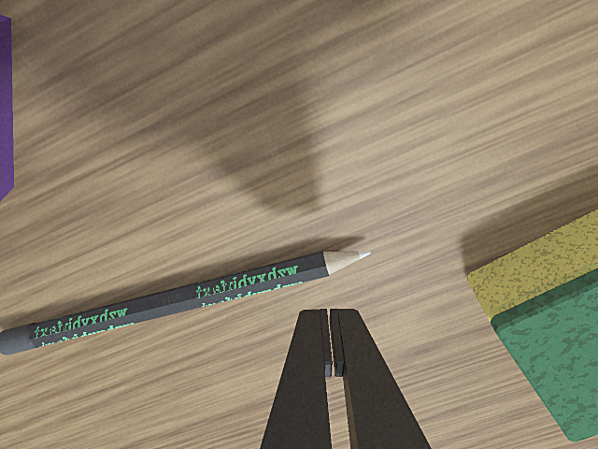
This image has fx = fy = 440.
> Estimate how far from the lens the pencil @ column 177, row 300 is. (Unit: cm) Just the number.
15.1
> Estimate how far from the lens the sponge @ column 550, row 319 is. (Unit: cm) Just the number.
13.7
> Estimate how far from the lens the surface at column 155, row 145 is. (Unit: cm) Just the number.
12.6
